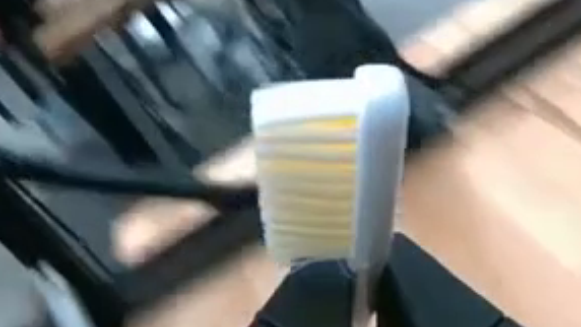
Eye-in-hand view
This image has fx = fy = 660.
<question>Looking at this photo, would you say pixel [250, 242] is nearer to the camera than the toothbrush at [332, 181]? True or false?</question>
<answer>False</answer>
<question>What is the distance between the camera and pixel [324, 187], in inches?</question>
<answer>3.7</answer>
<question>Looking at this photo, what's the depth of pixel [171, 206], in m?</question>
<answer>0.840</answer>
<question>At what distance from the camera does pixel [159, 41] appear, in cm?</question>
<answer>324.3</answer>
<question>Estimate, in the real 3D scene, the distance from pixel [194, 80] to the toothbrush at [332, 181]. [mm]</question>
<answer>2810</answer>
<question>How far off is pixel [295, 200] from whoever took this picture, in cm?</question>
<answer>9.6</answer>
